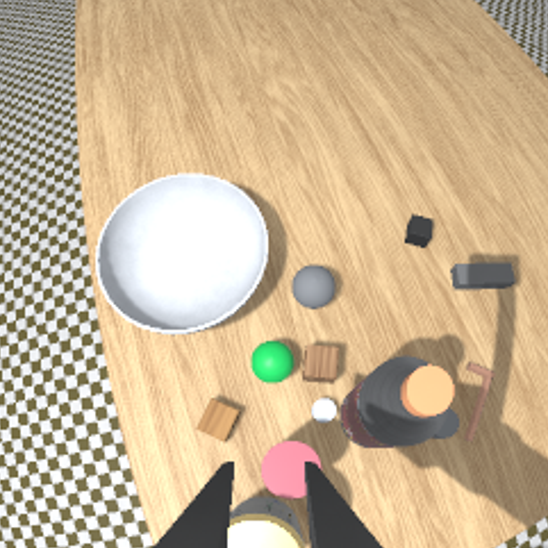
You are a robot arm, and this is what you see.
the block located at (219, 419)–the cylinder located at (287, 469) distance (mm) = 98
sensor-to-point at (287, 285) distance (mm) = 448
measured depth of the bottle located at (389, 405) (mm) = 265
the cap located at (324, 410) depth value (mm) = 387
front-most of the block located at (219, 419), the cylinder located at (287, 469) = cylinder
